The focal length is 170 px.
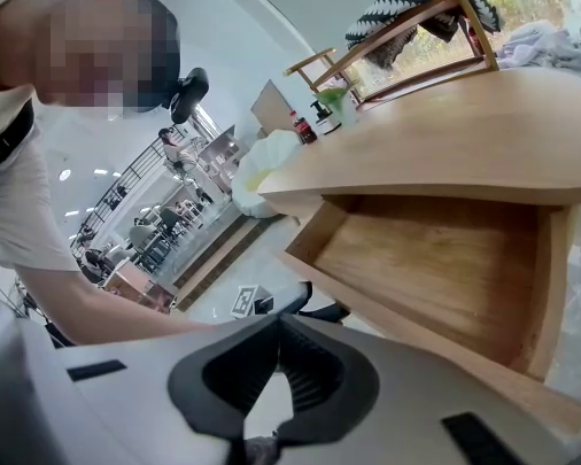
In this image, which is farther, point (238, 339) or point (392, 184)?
point (392, 184)

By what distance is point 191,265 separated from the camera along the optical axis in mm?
1675

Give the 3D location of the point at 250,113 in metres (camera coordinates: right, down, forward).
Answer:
(-0.452, -1.402, 1.761)

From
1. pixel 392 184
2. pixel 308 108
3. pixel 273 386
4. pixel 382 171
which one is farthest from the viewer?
pixel 308 108

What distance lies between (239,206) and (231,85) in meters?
1.43

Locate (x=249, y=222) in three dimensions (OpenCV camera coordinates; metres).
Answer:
(-0.416, -0.106, 1.735)

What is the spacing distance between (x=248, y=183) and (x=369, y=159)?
1592 millimetres

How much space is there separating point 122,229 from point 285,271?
8.46m

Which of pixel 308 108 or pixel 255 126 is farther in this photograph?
pixel 255 126

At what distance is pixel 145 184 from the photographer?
574.2 cm

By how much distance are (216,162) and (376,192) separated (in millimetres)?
2442

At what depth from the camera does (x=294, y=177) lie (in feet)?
1.52

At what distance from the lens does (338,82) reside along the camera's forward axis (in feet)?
1.45

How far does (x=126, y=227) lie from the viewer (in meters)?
5.66

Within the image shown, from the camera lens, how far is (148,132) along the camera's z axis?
201.31 inches

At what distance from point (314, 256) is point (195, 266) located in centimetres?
175.2

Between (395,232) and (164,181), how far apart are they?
8.13 m

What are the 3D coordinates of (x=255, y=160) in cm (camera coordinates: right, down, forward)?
(-36.9, -77.3, 174.2)

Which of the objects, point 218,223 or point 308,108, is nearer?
point 308,108

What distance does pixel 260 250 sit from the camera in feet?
4.61

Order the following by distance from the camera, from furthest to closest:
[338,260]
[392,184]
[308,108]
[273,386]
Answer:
[308,108], [273,386], [338,260], [392,184]

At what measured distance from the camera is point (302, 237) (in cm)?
32.3

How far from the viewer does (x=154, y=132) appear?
205.97 inches
